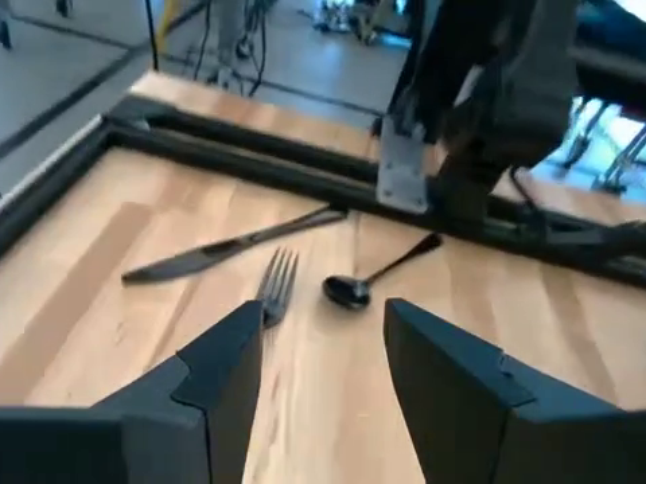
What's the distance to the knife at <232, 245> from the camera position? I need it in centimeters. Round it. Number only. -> 37
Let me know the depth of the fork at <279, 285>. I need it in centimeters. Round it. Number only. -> 35
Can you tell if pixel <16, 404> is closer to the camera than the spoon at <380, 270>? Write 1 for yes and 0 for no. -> 1
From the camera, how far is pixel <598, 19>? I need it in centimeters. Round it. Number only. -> 69
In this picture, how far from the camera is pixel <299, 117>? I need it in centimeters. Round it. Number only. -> 56
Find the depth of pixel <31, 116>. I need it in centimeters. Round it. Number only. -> 173
